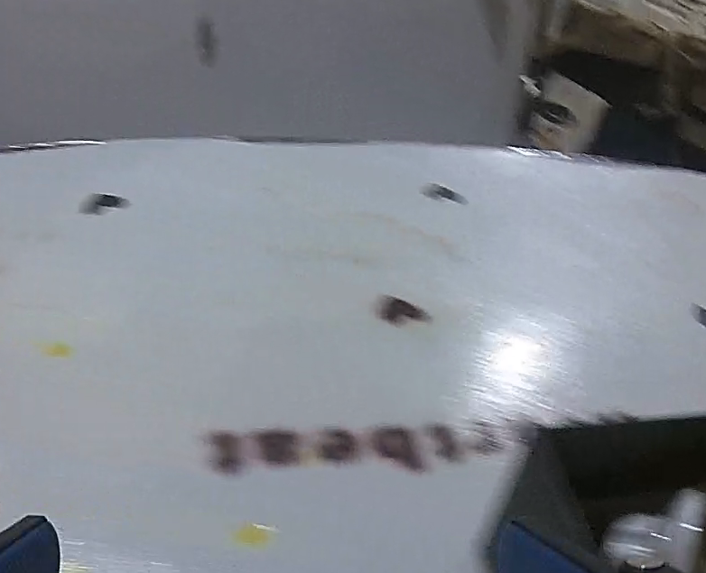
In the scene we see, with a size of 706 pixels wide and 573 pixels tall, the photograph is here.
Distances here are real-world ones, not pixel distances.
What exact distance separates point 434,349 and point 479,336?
0.03m

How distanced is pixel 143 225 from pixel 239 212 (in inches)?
2.65

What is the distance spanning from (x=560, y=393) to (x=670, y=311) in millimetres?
147

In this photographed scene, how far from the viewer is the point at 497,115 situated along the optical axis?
4.045 feet

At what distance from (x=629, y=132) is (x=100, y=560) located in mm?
1194

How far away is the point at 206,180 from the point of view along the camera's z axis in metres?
0.50

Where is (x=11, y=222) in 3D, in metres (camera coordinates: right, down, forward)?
(-0.231, -0.049, 0.420)

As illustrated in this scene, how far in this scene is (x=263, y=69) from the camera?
1.10 meters

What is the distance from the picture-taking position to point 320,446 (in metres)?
0.29

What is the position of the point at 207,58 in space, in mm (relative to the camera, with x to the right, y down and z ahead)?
(-234, -386, 1068)

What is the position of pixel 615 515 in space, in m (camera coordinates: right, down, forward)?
(0.109, 0.090, 0.250)

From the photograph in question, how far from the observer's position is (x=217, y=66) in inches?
42.48

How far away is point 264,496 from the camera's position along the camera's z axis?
0.863ft

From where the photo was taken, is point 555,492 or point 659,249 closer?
point 555,492

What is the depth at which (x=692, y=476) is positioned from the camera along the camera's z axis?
253 millimetres

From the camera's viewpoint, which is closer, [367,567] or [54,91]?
[367,567]

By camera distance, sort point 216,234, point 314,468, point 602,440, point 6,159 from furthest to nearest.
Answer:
point 6,159
point 216,234
point 314,468
point 602,440

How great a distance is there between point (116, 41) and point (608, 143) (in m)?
0.88

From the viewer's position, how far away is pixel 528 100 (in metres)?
1.22

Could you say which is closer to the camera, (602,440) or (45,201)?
(602,440)

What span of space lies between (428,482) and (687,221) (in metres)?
0.42

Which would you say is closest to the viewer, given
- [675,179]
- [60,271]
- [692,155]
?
[60,271]

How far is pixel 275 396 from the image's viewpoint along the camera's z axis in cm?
31.3
